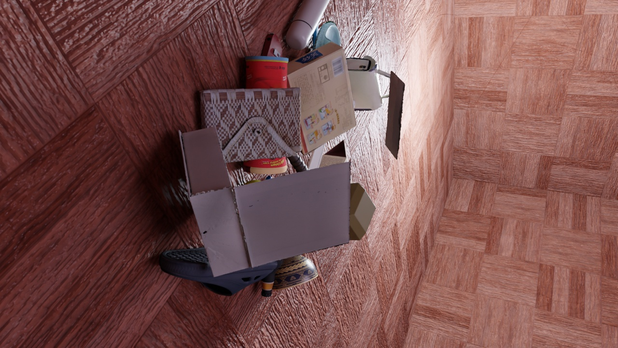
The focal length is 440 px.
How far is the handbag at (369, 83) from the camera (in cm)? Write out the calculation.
Edge pixels: (350, 84), (404, 84)
Actual size across the line of sight ≈ 14.9 cm
Size in pixels = 404 - 350 = 54 px
Distance = focal length × actual size / size in pixels = 440 × 14.9 / 54 = 121.4 cm
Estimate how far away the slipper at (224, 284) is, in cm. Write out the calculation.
Edge pixels: (158, 262), (274, 281)
Actual size across the line of sight ≈ 20.4 cm
Size in pixels = √((274 - 158)² + (281 - 262)²) = 118 px
Distance = focal length × actual size / size in pixels = 440 × 20.4 / 118 = 76.1 cm
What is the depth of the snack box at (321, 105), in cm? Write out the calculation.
Edge pixels: (313, 50), (330, 140)
Actual size across the line of sight ≈ 20.3 cm
Size in pixels = √((330 - 313)² + (140 - 50)²) = 92 px
Distance = focal length × actual size / size in pixels = 440 × 20.3 / 92 = 97.1 cm
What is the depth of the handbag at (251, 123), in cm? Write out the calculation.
Edge pixels: (202, 125), (300, 125)
Actual size across the line of sight ≈ 16.9 cm
Size in pixels = 300 - 202 = 98 px
Distance = focal length × actual size / size in pixels = 440 × 16.9 / 98 = 75.9 cm
